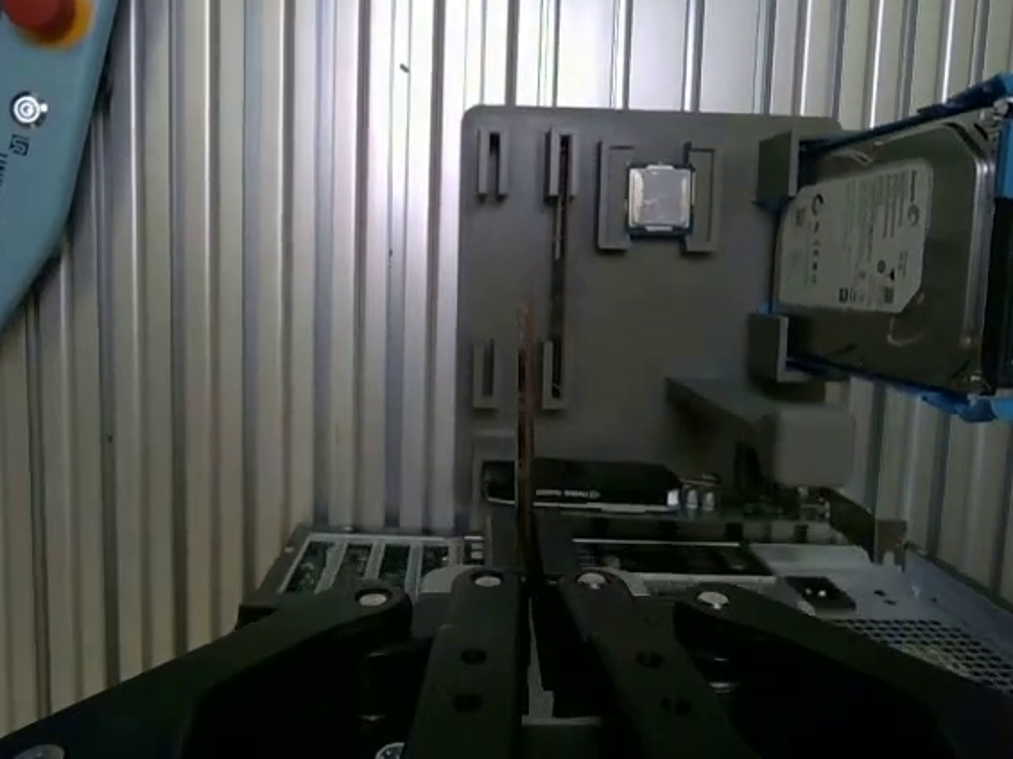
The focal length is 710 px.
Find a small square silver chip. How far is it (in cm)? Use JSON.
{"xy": [660, 189], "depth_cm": 36.7}
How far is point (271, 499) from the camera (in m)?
0.399
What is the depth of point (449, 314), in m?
0.390
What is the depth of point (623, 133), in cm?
37.4
